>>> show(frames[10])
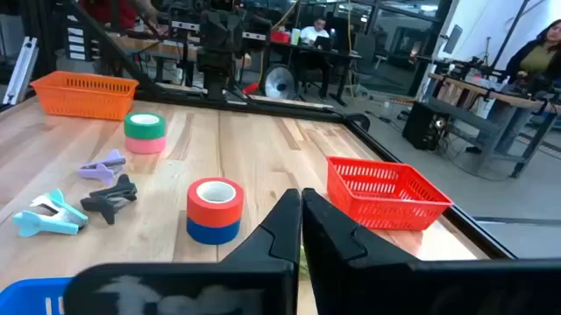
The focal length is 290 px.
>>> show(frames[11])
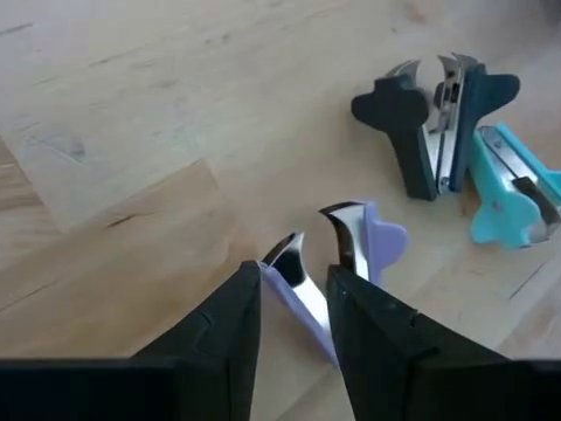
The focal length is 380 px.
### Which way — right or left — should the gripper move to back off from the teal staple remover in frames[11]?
left

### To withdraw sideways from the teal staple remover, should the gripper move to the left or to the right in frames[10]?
right

